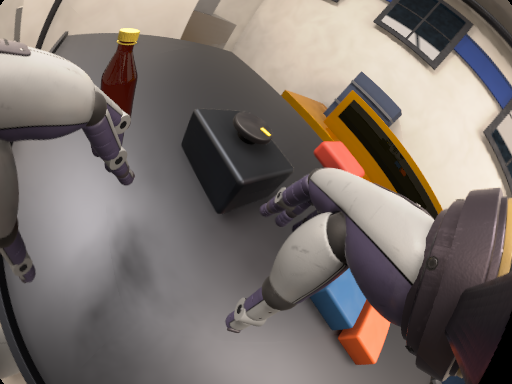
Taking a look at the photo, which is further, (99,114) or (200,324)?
(200,324)

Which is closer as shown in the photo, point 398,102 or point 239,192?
point 239,192

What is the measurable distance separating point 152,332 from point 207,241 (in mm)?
149

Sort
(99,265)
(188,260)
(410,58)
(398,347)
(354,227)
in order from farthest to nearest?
(410,58) > (398,347) > (188,260) > (99,265) > (354,227)

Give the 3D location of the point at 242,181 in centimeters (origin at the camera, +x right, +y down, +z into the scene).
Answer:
(-1.7, -1.3, 24.0)

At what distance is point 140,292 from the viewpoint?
17.5cm

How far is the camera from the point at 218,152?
25.4 centimetres

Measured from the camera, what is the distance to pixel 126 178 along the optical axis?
13.9 cm

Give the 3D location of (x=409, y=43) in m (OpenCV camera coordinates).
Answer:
(1.538, -1.488, 1.041)

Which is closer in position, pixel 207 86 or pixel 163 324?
pixel 163 324

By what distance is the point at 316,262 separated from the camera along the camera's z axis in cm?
7.6

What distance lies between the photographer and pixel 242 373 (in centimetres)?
16.8

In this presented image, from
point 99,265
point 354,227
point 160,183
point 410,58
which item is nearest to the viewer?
point 354,227

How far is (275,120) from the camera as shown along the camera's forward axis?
624 millimetres

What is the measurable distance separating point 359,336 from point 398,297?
32.0 centimetres

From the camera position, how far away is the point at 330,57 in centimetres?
176.3

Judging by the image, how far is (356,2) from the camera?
1.24 m

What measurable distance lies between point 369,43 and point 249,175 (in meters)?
2.35

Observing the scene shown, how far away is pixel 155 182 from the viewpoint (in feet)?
0.88

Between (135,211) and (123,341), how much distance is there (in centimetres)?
17.2

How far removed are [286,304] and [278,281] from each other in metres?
0.02

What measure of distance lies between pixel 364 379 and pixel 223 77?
39.89 inches

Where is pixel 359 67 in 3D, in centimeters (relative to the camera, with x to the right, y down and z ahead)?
(114.5, -137.7, 158.1)
